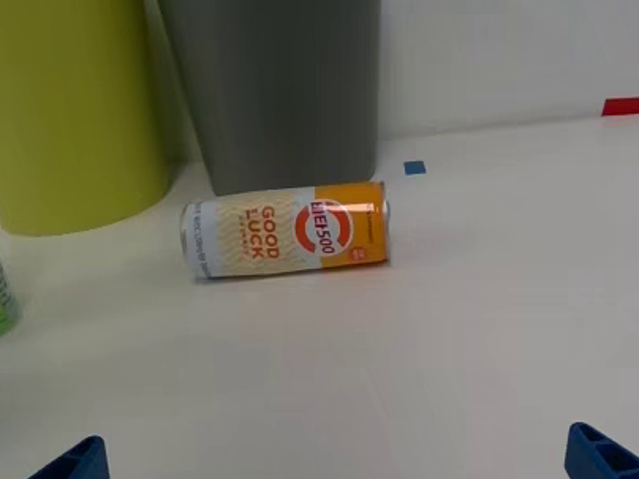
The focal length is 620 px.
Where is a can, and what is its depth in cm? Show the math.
Location: (344, 223)
Opposite edges: (182, 240), (386, 222)
Size in pixels = √((386 - 182)² + (240 - 222)²) = 205 px
True size ≈ 13.0 cm
Distance from the camera = focal length × true size / size in pixels = 620 × 13.0 / 205 = 39.3 cm
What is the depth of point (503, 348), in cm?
32.0
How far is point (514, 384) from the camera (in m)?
0.293
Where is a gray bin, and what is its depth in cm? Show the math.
Location: (276, 33)
Opposite edges: (175, 51), (378, 31)
Size in pixels = √((378 - 175)² + (51 - 31)²) = 204 px
True size ≈ 16.6 cm
Distance from the camera = focal length × true size / size in pixels = 620 × 16.6 / 204 = 50.5 cm
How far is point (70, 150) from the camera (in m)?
0.499
